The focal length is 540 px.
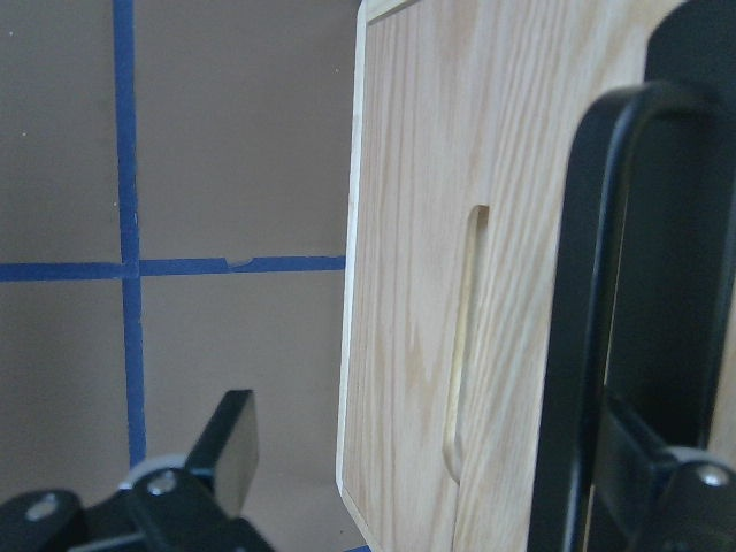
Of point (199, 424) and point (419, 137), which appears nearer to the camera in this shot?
point (419, 137)

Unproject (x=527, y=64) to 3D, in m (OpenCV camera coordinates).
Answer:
(0.052, -0.073, 0.188)

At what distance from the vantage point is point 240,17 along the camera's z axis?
30.3 centimetres

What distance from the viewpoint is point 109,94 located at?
0.287 meters

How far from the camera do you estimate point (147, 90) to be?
29.4 cm

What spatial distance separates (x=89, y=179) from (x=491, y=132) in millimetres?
218

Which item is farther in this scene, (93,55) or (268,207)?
(268,207)

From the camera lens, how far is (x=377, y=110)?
1.010ft

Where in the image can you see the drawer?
[404, 229]

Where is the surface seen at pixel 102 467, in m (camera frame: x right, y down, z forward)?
(-0.169, 0.119, 0.331)

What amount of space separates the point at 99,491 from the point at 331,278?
0.196 meters

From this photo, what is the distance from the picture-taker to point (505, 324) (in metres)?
0.203

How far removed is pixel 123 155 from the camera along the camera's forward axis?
29.7 cm

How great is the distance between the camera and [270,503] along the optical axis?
1.253 ft

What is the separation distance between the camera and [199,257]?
325 millimetres

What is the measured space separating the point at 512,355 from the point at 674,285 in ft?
0.257

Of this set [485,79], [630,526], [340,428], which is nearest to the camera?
[630,526]

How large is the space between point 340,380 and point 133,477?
5.68 inches
